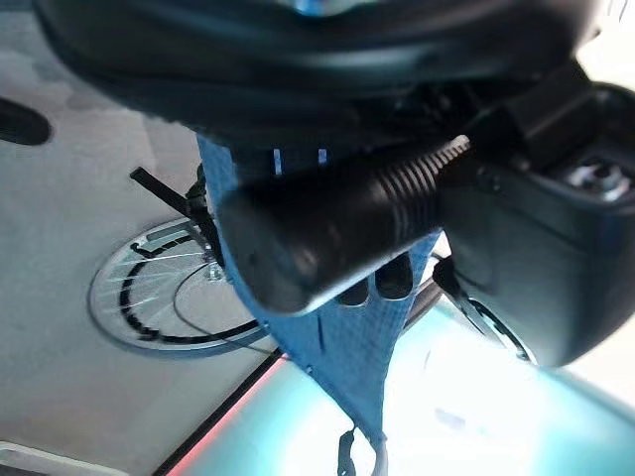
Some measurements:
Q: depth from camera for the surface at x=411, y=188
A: Around 4.0 inches.
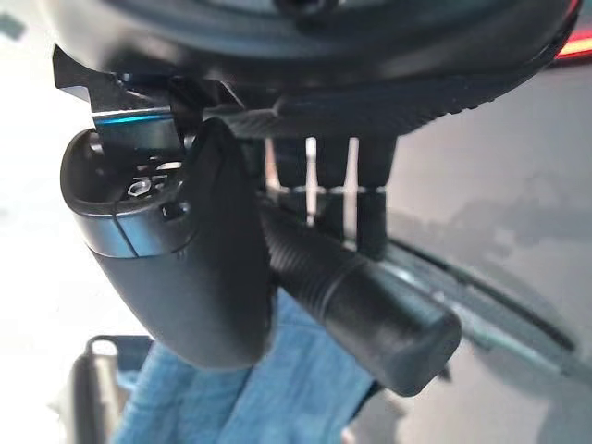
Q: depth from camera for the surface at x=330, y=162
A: Around 4.9 inches.
